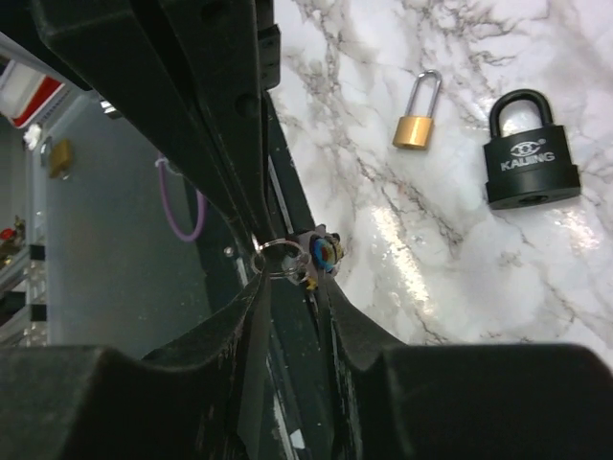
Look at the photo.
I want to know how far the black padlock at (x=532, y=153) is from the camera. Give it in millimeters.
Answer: 255 mm.
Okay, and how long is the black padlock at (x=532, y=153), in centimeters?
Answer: 8.8 cm.
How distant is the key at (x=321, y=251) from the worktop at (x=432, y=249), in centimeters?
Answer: 16.3 cm.
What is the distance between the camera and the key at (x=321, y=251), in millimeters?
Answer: 176 mm.
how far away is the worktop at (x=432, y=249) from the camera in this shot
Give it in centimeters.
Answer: 30.8 cm.
